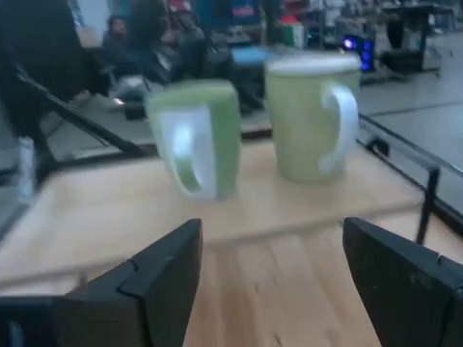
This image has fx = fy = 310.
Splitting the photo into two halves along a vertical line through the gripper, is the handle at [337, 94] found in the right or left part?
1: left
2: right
2
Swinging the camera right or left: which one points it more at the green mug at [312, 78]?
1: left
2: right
2
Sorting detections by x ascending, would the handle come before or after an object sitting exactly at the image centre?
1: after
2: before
1
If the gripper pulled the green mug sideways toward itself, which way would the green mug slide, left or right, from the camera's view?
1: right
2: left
2
